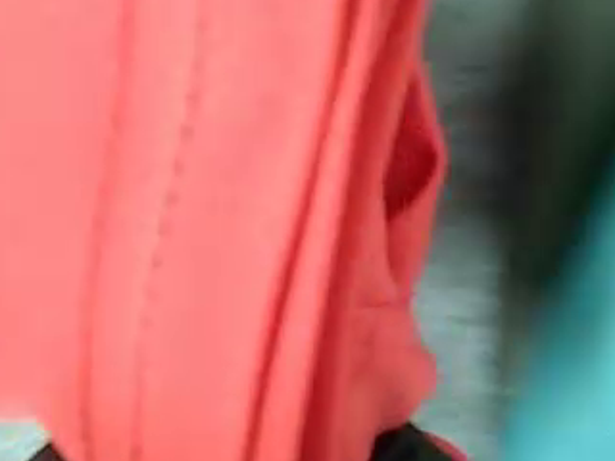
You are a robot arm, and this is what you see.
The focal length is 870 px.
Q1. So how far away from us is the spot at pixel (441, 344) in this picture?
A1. about 8.5 in

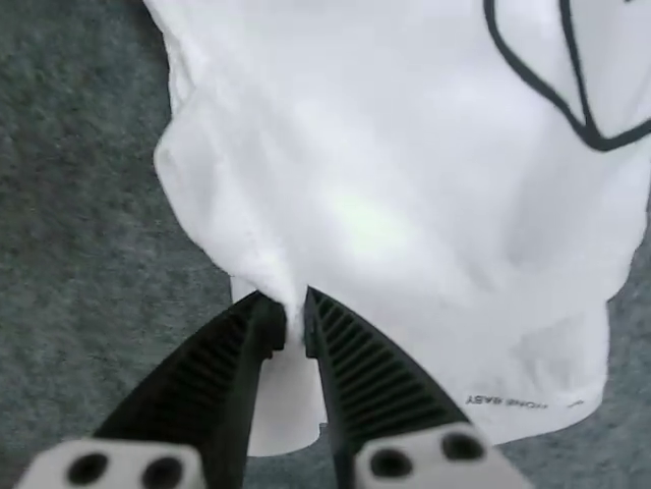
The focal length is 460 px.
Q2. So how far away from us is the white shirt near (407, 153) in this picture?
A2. about 5.5 in

